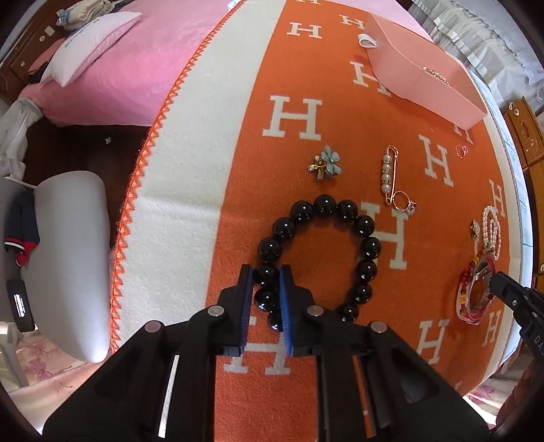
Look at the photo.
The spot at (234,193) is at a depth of 16cm.
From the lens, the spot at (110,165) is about 93cm away.
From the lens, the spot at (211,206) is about 15cm away.
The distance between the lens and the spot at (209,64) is 19cm.
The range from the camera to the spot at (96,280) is 34cm.
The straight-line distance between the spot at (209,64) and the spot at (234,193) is 17cm.
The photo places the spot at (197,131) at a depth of 17cm.
